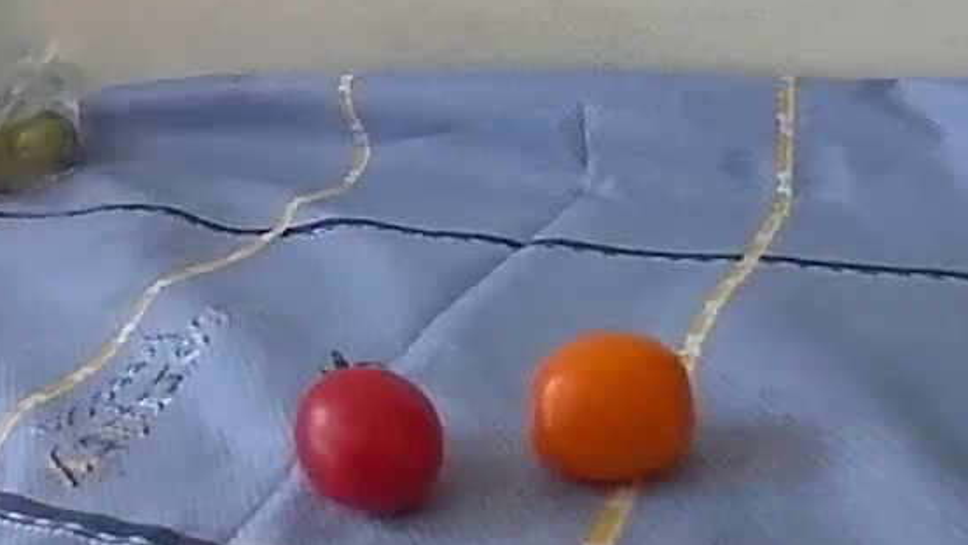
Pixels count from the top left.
Q1. What's the small orange fruit at 614,400's width? Use m.
A1. 0.032 m

Q2. What's farther from the viewpoint: the blue cloth or the small orange fruit at 614,400?
A2. The blue cloth

